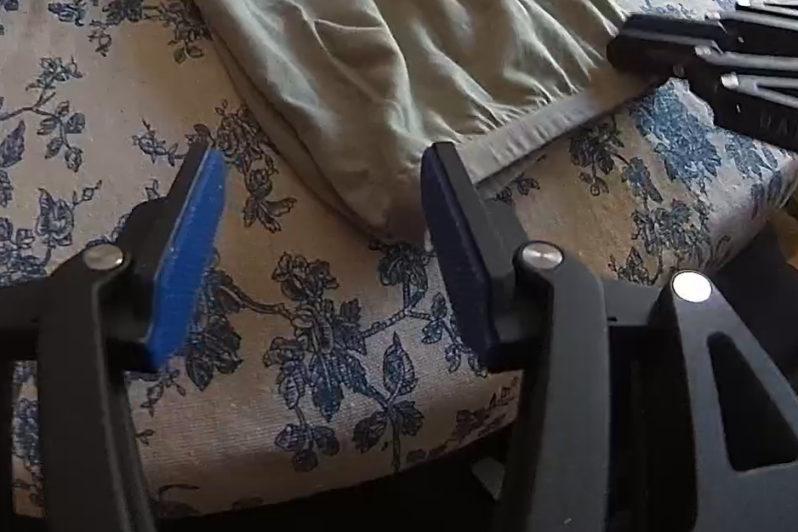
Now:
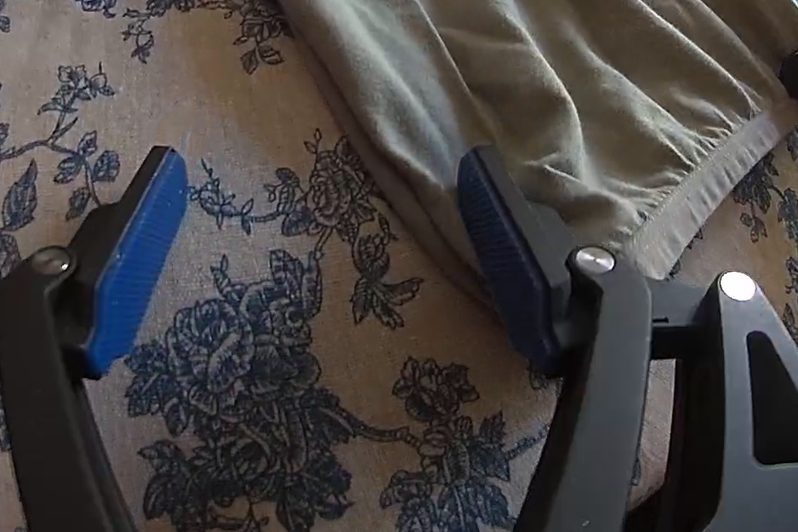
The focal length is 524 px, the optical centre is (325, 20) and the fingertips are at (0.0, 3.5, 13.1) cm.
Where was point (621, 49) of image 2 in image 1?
[457, 39]
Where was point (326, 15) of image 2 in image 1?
[236, 22]
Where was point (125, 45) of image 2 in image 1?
[91, 44]
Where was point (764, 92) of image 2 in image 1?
[584, 73]
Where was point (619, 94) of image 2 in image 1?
[444, 67]
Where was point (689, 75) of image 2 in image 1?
[517, 59]
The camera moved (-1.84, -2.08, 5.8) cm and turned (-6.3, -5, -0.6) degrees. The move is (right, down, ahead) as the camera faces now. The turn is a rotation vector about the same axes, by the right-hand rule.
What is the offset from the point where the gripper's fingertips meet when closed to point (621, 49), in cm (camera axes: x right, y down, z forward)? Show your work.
Match in image 1: (457, 39)
Lens distortion: too large to triangulate
Estimated depth ≈ 15.0 cm
Right of the camera ≈ 9.6 cm
Down from the camera ≈ 1.0 cm
Offset = (right, down, depth) − fingertips = (9.6, 1.0, 15.0) − (0.0, 3.5, 13.1) = (9.6, -2.5, 1.9) cm
If I closed now, would that point be between the fingertips? no
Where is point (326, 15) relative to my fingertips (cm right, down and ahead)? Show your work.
Match in image 1: (236, 22)
Lens distortion: small
Without the rotation = (236, 22) rotated by (6.3, 5, 0.6) degrees = (282, -36)
Shift in y = -36 − 15 = -51 px
Pixels from centre = -36 − 20 = -56 px
Depth = (focal length × move down − pixels from centre × move ahead) ÷ shift = (524 × (-2.08) − (-56) × 5.8) ÷ (-51) = (-1089.92 − (-324.8)) ÷ (-51) = -765.12 ÷ (-51) = 15.0 cm
Right of the camera = (x − centre x) × depth ÷ focal length = (326 − 325) × 15.0 ÷ 524 = 0.0 cm
Down from the camera = (y − centre y) × depth ÷ focal length = (15 − 20) × 15.0 ÷ 524 = -0.1 cm
Offset = (right, down, depth) − fingertips = (0.0, -0.1, 15.0) − (0.0, 3.5, 13.1) = (0.0, -3.6, 1.9) cm
If I closed now, would that point be between the fingertips? no
